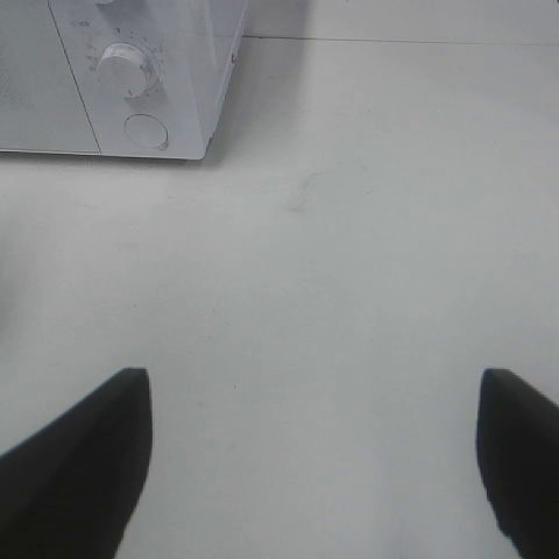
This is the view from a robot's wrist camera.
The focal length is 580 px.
Query: How far do the fingertips need to slide left or right to match up with the round button @ (147, 133)?
Options: left by 0.137 m | right by 0.137 m
Result: left by 0.137 m
Query: How much higher or lower than the tool line is the round control @ (126, 66), as seen by the wrist camera?
Options: down by 0.049 m | up by 0.049 m
Result: up by 0.049 m
Query: What is the remaining forward travel for the fingers to reach the round control @ (126, 66)?
Options: 0.669 m | 0.359 m
Result: 0.359 m
Query: Along the approach direction, how far must the gripper still advance to reach the round button @ (147, 133)?
Options: 0.247 m | 0.407 m | 0.672 m
Result: 0.407 m
Query: In order to align with the round control @ (126, 66), should the arm translate left or right?
Options: left | right
Result: left
